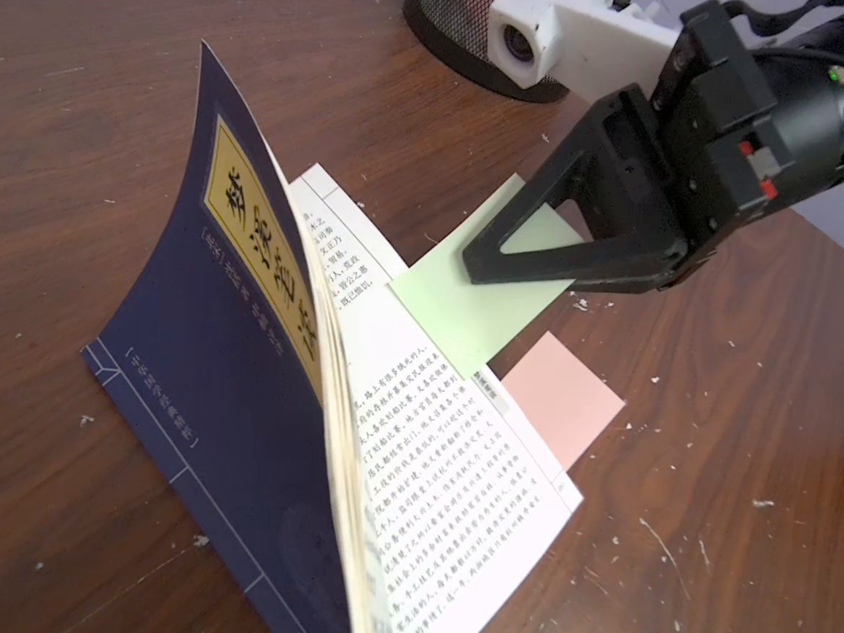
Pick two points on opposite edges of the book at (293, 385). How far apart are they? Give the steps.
Physical size ≈ 12.6 cm
Edge pixels: (169, 485), (400, 301)
Apparent size = √((400 − 169)² + (485 − 301)²) = 295 px
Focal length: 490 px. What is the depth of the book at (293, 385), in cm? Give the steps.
Depth = focal length × physical size / apparent size = 490 × 12.6 / 295 = 20.9 cm
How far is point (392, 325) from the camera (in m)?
0.24
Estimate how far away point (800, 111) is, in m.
0.17
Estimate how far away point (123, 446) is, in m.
0.19
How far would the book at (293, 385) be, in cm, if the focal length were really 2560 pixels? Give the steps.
Depth = focal length × physical size / apparent size = 2560 × 12.6 / 295 = 109.3 cm
